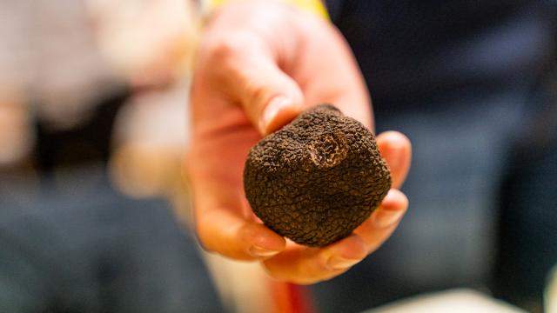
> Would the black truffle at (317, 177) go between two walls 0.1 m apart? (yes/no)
Yes
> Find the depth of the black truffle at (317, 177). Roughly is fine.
About 0.35 m
